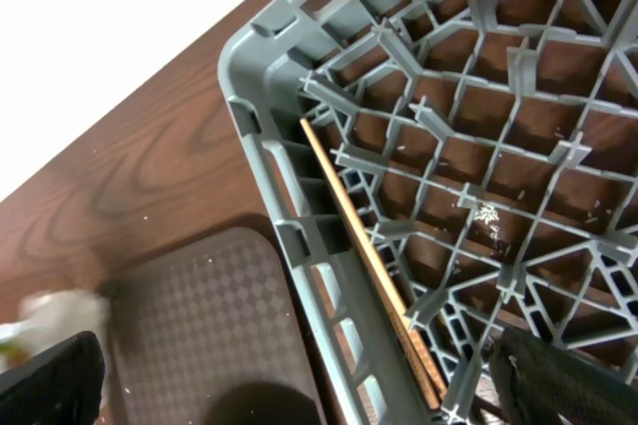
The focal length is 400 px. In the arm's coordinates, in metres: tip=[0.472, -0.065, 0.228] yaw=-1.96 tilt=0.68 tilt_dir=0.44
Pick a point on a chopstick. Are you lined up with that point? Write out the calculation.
Chopstick: pixel (415, 350)
Going straight down, the gripper lands at: (449, 271)
Offset right in the image ~ -0.022 m
Offset up in the image ~ -0.060 m
Image right, in the arm's axes = (cos(yaw), sin(yaw)) = (cos(-1.96), sin(-1.96)) = (-0.379, -0.925)
Image up, in the arm's axes = (-sin(yaw), cos(yaw)) = (0.925, -0.379)
Move = offset right * image right + offset up * image up = -0.022 * (-0.379, -0.925) + (-0.060) * (0.925, -0.379) = (-0.047, 0.043) m
Target = tip + move = (0.472, -0.065) + (-0.047, 0.043) = (0.425, -0.022) m
Length of the move = sqrt((-0.047)**2 + 0.043**2) = 0.064 m
Lined up (within 0.02 m)? 0.064 >= 0.02, so no
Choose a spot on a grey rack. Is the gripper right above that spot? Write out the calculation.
Grey rack: pixel (288, 53)
Going straight down, the gripper lands at: (449, 271)
Offset right in the image ~ -0.109 m
Offset up in the image ~ 0.164 m
Image right, in the arm's axes = (cos(yaw), sin(yaw)) = (cos(-1.96), sin(-1.96)) = (-0.379, -0.925)
Image up, in the arm's axes = (-sin(yaw), cos(yaw)) = (0.925, -0.379)
Move = offset right * image right + offset up * image up = -0.109 * (-0.379, -0.925) + 0.164 * (0.925, -0.379) = (0.193, 0.039) m
Target = tip + move = (0.472, -0.065) + (0.193, 0.039) = (0.665, -0.026) m
Length of the move = sqrt(0.193**2 + 0.039**2) = 0.197 m
Lined up (within 0.02 m)? 0.197 >= 0.02, so no
